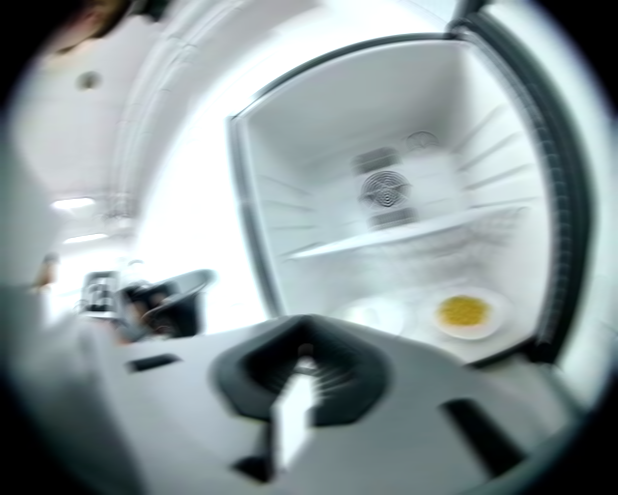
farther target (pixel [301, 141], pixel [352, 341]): pixel [301, 141]
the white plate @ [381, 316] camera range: 10.0 inches
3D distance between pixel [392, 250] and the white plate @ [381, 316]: 5.8 inches
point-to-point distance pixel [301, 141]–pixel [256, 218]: 7.6 inches
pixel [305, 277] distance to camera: 10.1 inches
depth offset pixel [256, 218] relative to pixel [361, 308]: -3.2 inches
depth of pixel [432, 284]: 10.8 inches
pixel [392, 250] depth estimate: 12.2 inches
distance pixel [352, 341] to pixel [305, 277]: 7.5 inches
